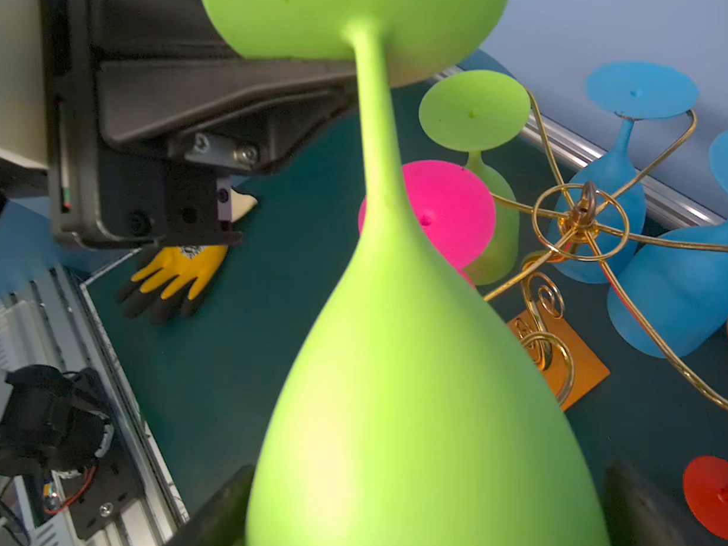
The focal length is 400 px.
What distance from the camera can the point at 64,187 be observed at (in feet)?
0.494

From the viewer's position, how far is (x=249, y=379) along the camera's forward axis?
58.2cm

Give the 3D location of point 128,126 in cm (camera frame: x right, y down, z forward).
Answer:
(-7.4, -4.4, 13.9)

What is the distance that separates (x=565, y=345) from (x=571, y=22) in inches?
16.45

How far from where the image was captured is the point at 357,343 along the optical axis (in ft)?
0.257

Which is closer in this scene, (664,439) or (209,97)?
(209,97)

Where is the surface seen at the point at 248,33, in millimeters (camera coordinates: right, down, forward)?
(-31, -62, 115)

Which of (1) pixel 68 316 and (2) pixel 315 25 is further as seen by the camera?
(1) pixel 68 316

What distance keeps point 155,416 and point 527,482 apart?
620 mm

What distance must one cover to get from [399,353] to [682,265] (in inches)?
11.64

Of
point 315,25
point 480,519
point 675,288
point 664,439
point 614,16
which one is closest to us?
point 480,519

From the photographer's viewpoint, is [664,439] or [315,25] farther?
[664,439]

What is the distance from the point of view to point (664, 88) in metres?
0.257

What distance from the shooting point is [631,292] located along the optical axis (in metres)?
0.304

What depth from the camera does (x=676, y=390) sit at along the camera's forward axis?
1.461 feet

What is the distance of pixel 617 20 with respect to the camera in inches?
18.09

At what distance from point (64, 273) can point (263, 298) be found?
0.366 m

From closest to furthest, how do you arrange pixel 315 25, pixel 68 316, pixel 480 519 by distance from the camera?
pixel 480 519, pixel 315 25, pixel 68 316

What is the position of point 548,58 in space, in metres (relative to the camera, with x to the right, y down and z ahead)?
(0.290, -0.313, 0.578)

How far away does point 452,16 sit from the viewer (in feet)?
0.355

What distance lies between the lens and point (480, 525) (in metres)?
0.063

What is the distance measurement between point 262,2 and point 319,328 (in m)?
0.080

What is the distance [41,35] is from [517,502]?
0.644ft
